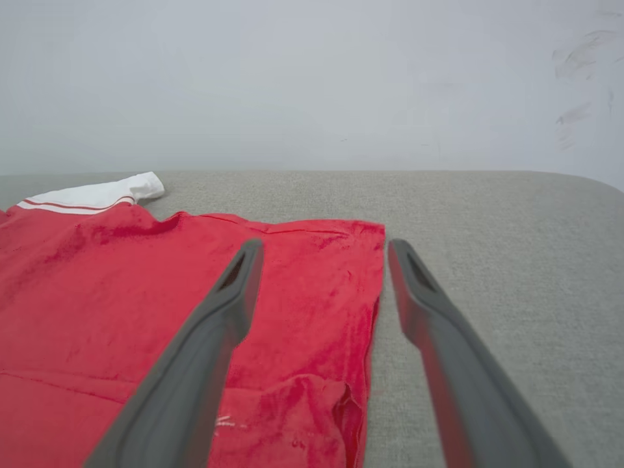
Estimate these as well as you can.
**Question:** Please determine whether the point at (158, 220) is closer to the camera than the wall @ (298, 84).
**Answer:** yes

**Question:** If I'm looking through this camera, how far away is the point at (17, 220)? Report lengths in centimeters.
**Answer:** 32.5

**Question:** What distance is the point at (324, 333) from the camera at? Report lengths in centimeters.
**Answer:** 20.9

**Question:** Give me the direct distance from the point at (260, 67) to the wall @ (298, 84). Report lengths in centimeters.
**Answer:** 6.6

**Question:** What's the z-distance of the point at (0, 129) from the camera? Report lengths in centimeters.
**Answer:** 63.3

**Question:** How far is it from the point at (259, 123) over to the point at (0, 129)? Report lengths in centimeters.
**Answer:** 55.0

